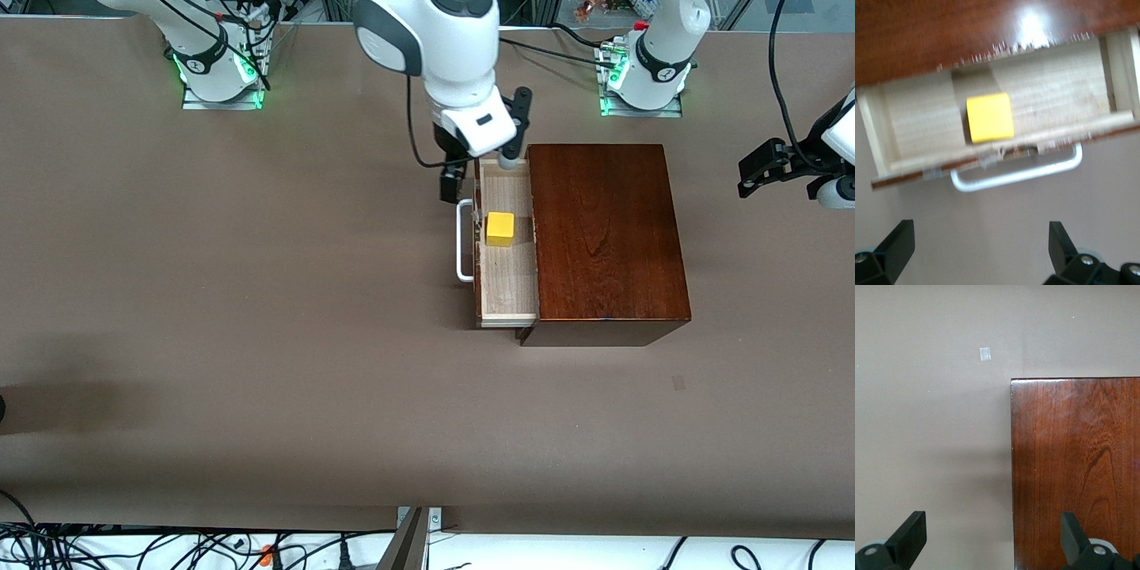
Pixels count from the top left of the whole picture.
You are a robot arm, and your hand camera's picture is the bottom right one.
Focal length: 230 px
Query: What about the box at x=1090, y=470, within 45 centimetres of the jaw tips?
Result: yes
